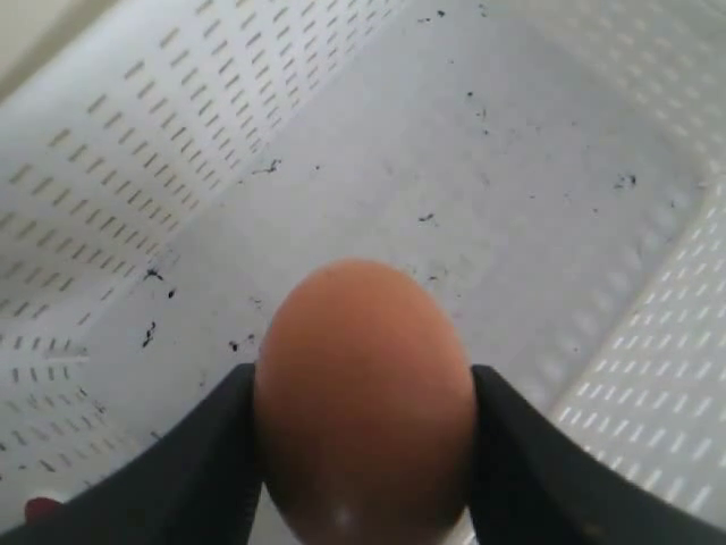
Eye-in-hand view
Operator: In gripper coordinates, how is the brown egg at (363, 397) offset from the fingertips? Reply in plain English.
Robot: Looks like 0.1 cm left, 1.8 cm up and 2.2 cm back.
